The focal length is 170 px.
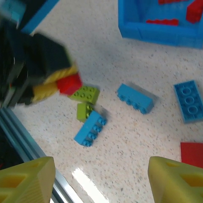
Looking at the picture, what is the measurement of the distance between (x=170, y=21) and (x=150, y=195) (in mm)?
310

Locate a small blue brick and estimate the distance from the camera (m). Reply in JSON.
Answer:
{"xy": [89, 127], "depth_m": 0.292}

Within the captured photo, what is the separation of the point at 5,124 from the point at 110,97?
291mm

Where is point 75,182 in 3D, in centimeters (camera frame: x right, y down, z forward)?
(-4.7, 14.7, 29.7)

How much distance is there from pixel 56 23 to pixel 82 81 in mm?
242

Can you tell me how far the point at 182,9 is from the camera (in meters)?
0.347

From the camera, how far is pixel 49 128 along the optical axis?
363 mm

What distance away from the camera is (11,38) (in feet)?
0.486

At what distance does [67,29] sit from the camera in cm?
46.7

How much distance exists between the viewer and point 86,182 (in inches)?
11.42

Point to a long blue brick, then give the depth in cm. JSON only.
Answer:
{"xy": [134, 98], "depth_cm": 28.2}

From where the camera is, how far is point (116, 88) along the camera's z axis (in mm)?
339

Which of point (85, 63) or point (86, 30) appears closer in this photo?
point (85, 63)

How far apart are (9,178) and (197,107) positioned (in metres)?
0.262

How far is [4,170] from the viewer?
0.233 ft

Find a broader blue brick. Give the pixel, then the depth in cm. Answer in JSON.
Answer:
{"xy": [191, 101], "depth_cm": 25.9}

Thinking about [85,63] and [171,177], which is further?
[85,63]

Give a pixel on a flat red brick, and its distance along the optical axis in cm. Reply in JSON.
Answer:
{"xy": [194, 154], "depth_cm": 22.1}

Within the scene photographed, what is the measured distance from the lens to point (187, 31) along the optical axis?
263 millimetres

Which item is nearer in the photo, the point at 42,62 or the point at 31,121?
the point at 42,62

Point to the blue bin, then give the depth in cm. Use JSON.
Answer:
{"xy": [161, 35], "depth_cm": 29.4}

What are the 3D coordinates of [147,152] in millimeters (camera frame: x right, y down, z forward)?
(75, 84, 273)
